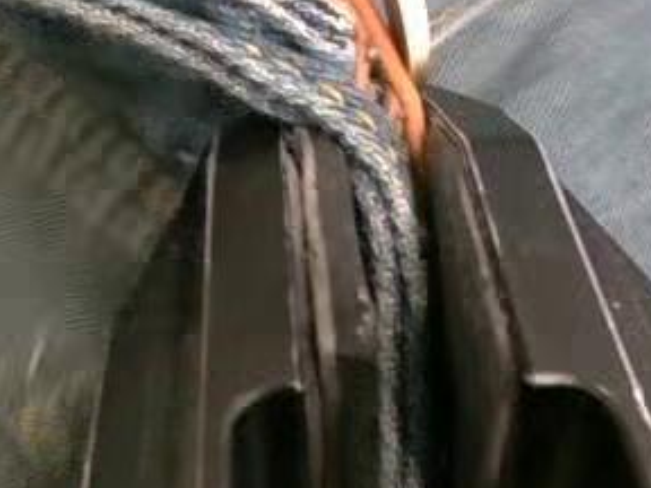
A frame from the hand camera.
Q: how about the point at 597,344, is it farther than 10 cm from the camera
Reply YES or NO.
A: NO
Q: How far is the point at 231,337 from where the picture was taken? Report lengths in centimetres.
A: About 6.1 cm
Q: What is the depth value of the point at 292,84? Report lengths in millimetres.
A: About 75 mm
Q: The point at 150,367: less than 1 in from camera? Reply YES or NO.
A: NO
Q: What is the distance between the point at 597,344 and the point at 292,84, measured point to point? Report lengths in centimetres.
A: About 3.2 cm
